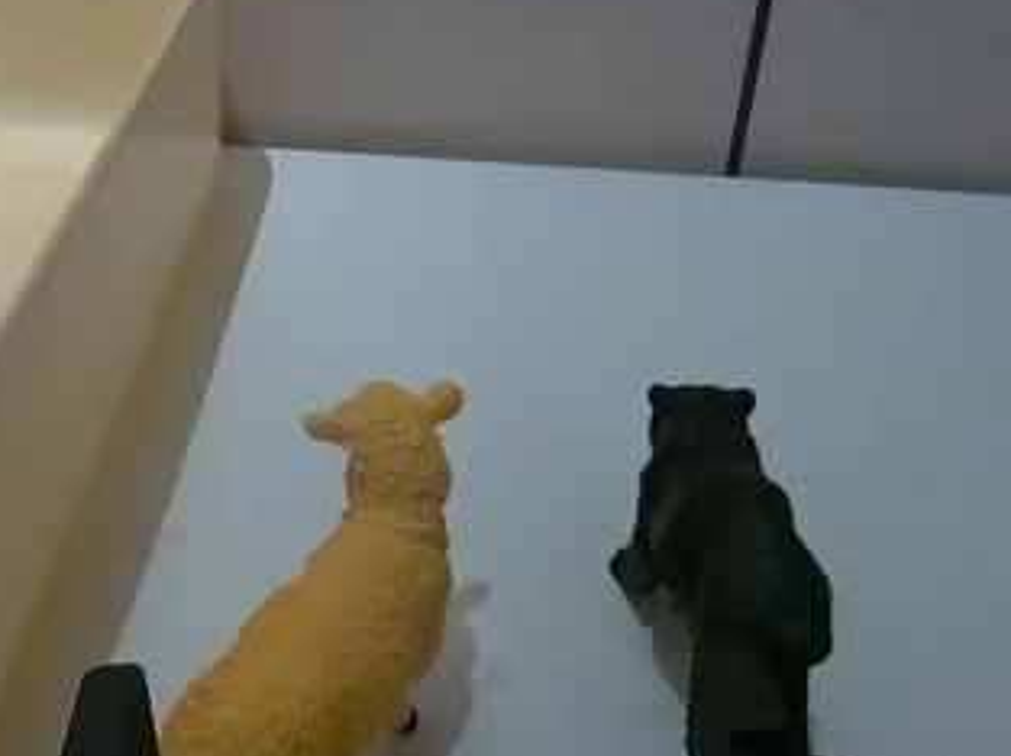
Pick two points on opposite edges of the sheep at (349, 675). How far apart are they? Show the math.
Actual size ~ 3.1 cm
Opposite edges: (243, 625), (412, 705)
Size in pixels = sqrt((412 - 243)**2 + (705 - 625)**2) = 187 px
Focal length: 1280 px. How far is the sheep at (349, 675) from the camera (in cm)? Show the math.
Depth = focal length * actual size / size in pixels = 1280 * 3.1 / 187 = 21.2 cm
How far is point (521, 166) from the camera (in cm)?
41.5
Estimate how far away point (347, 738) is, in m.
0.201
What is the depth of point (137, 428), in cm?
31.7
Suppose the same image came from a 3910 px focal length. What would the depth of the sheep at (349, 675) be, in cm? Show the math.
Depth = focal length * actual size / size in pixels = 3910 * 3.1 / 187 = 64.8 cm
